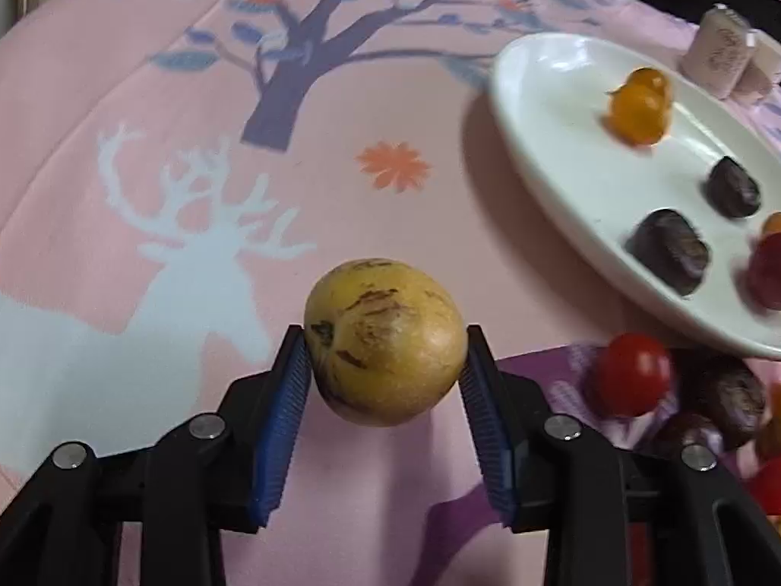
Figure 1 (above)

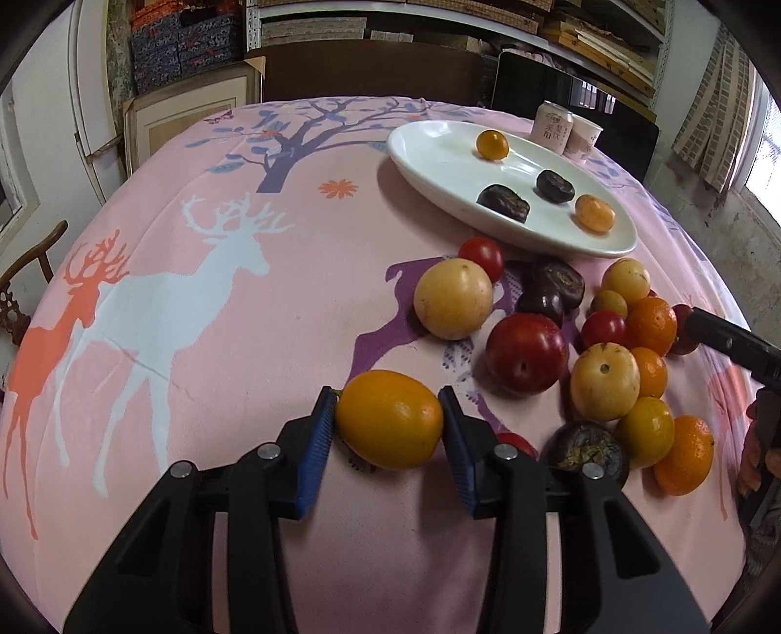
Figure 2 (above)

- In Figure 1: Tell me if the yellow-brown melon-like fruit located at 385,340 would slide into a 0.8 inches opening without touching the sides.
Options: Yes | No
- No
